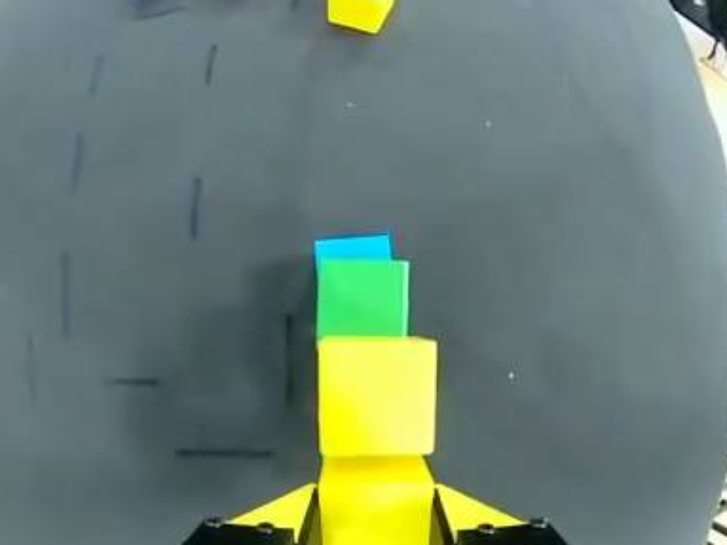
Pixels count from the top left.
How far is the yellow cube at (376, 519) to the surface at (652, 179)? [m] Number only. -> 0.260
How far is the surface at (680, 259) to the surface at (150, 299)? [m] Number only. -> 0.320
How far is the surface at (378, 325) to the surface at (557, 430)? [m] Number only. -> 0.134
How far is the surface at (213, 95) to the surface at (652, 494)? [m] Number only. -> 0.370
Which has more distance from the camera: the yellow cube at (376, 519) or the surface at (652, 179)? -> surface at (652, 179)
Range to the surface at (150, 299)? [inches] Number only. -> 7.2
